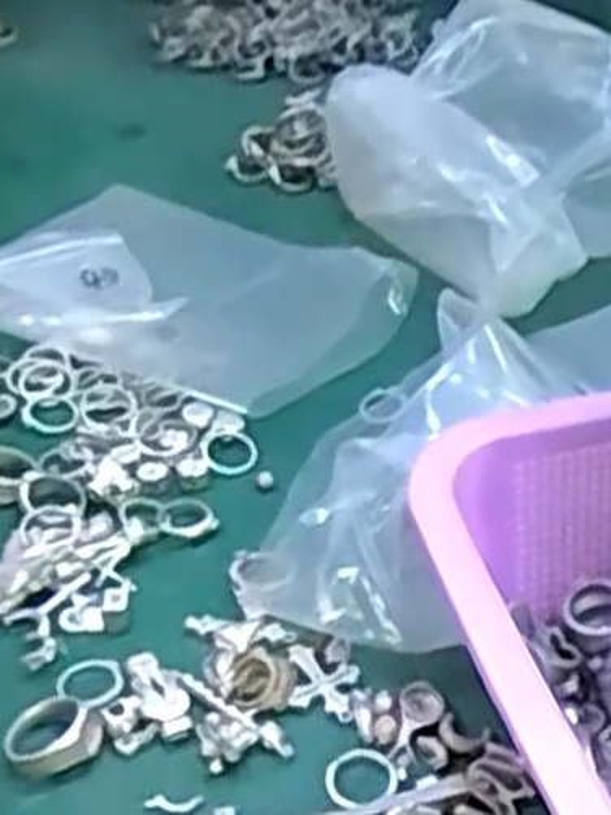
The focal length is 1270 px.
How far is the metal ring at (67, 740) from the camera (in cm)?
38.4
